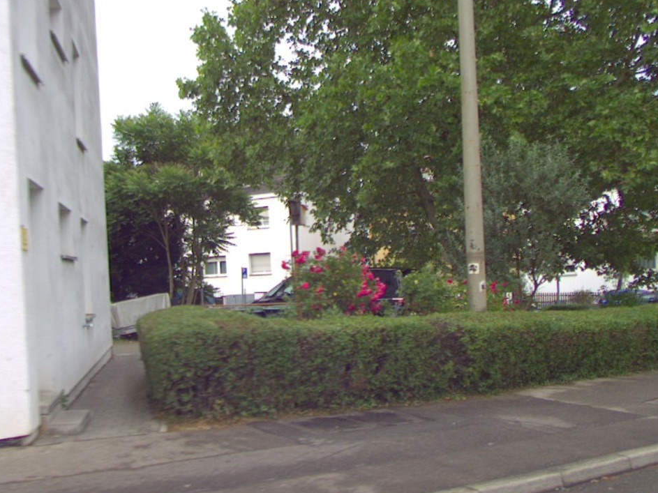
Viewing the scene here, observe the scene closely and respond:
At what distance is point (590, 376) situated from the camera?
37.8 ft

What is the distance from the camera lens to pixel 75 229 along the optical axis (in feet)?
31.2

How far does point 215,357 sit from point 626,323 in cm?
767

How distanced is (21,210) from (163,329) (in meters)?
1.85

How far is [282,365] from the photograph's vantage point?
7503 mm

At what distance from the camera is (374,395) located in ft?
28.1

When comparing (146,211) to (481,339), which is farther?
(146,211)

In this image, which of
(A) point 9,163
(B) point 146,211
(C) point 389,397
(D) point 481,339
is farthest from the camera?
(B) point 146,211

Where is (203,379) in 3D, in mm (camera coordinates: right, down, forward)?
(-1360, 1386, 7330)

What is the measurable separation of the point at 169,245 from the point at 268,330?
69.3 ft

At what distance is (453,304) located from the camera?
38.7 ft

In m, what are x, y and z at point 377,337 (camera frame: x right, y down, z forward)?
(0.53, 1.02, 8.28)

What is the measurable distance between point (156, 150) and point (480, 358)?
21.8m

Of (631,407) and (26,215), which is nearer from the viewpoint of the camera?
(26,215)

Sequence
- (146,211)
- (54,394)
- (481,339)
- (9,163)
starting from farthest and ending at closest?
(146,211)
(481,339)
(54,394)
(9,163)

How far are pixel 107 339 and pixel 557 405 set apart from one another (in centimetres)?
824

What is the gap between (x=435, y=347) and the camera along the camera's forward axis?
8983mm

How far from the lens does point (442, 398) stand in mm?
9125

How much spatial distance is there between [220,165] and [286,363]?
15.6 m

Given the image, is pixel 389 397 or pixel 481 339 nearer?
pixel 389 397

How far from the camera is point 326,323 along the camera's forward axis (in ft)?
26.2

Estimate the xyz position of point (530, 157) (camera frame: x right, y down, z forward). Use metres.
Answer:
(3.69, -1.59, 14.02)

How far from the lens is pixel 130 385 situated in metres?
9.94
